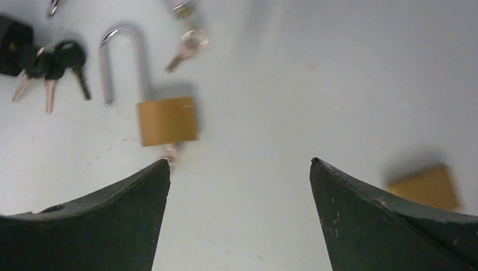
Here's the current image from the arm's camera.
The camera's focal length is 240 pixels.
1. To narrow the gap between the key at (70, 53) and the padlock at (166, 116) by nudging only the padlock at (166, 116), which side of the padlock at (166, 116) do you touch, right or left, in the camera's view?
right
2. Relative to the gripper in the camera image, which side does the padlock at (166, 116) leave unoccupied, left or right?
right
